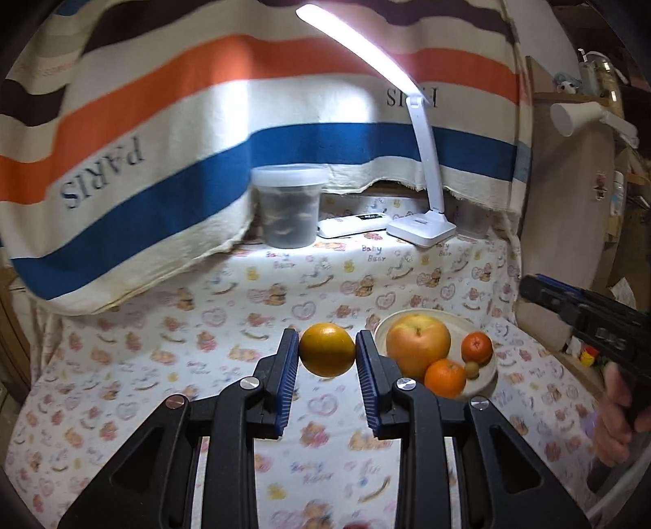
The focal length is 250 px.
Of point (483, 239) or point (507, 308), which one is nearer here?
point (483, 239)

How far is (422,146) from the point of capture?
32.1 cm

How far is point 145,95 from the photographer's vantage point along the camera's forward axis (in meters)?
0.172

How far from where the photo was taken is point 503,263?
0.435 meters

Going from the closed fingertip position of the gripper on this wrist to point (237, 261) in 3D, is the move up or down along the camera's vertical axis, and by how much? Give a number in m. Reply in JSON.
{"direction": "up", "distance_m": 0.048}

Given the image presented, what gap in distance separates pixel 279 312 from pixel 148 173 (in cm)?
25.6

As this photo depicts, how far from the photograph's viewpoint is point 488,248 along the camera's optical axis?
413 mm

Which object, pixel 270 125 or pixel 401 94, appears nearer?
pixel 270 125

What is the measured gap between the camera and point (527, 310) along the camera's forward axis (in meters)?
0.404

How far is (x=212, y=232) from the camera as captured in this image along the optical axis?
26.2 centimetres

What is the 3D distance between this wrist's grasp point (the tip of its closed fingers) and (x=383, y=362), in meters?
0.046

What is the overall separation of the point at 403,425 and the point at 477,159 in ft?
1.292

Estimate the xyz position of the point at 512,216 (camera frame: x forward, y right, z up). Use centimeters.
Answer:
(41.2, 40.1, 11.7)

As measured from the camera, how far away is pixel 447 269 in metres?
0.403

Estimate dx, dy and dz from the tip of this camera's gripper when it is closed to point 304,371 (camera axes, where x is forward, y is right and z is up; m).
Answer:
(0.191, -0.027, -0.101)

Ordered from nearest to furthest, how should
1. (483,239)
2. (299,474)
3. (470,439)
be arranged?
(470,439)
(299,474)
(483,239)

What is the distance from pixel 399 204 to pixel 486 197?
171 millimetres

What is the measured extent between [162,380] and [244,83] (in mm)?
399

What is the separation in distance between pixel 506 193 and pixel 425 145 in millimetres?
164

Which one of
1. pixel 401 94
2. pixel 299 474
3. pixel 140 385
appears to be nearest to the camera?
pixel 299 474

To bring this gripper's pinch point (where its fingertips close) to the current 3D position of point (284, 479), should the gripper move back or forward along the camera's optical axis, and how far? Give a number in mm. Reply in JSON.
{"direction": "forward", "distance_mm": 49}

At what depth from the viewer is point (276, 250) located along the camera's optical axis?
330 mm

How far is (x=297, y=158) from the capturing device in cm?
34.9

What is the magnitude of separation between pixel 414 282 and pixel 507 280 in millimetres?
268

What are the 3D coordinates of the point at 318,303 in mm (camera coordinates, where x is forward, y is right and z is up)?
(365, -8, -46)

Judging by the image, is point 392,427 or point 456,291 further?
point 456,291

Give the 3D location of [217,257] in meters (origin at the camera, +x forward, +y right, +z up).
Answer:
(0.305, -0.139, 0.019)
